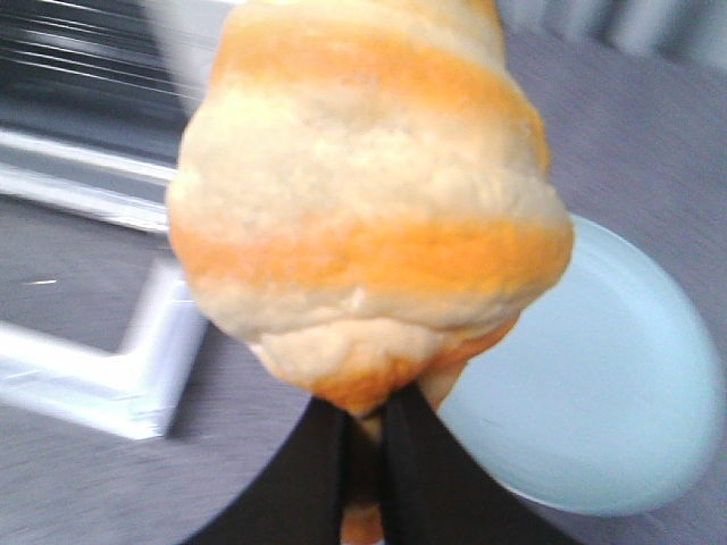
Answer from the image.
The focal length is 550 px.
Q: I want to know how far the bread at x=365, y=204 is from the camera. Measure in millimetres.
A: About 86 mm.
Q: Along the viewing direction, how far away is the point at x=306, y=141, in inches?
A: About 3.5 in.
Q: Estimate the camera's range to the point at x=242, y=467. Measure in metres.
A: It's about 0.332 m away.
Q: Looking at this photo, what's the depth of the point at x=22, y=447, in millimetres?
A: 332 mm.
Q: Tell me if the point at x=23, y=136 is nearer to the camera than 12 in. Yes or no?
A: No.
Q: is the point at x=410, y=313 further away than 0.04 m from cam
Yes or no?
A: Yes.
